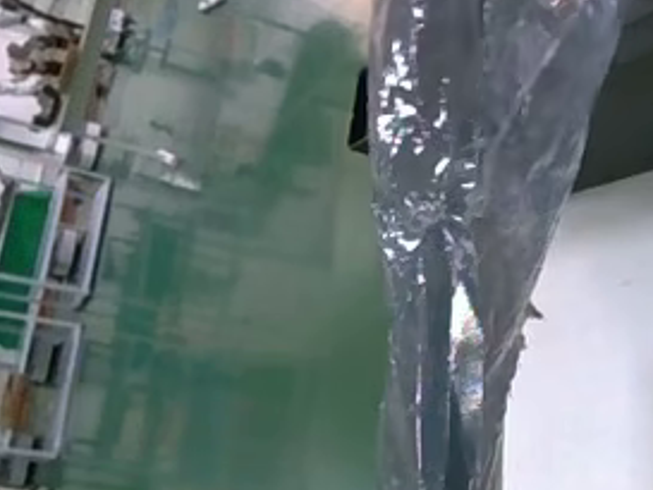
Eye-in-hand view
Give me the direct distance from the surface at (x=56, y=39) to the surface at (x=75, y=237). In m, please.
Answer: Looks like 2.2m.
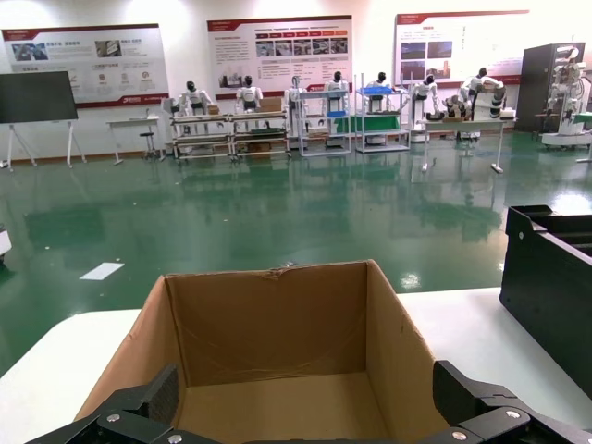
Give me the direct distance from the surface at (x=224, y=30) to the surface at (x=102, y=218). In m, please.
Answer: Looks like 4.3m.
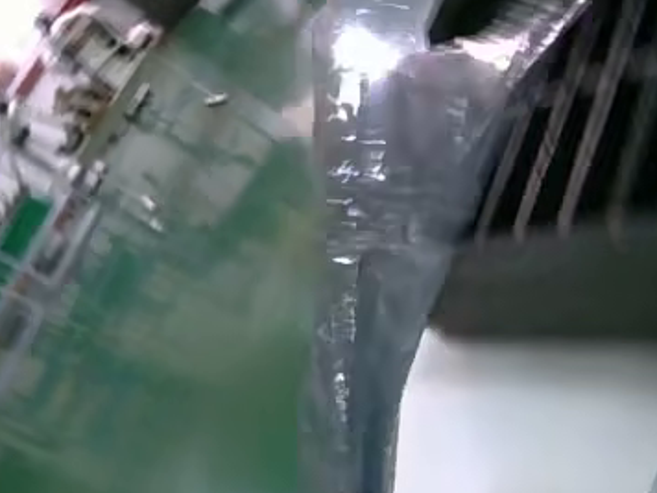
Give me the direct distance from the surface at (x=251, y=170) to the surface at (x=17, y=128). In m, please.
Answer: Looks like 3.6m.
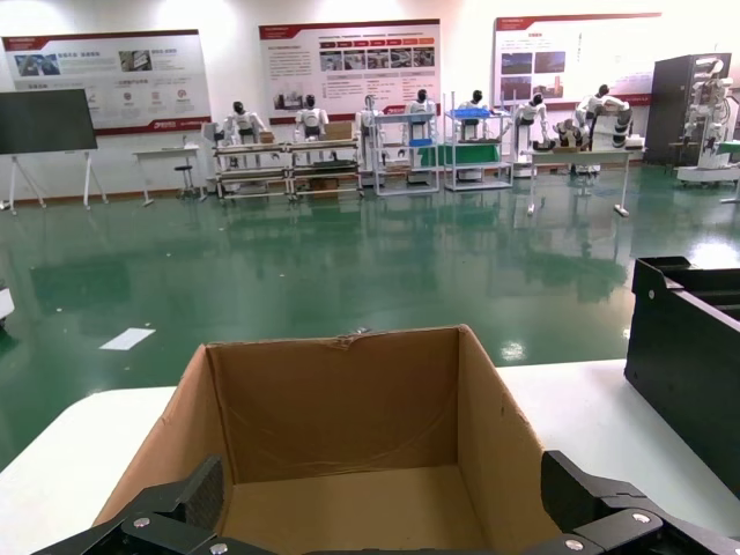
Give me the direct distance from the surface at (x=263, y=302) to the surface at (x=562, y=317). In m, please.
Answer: Looks like 1.9m.
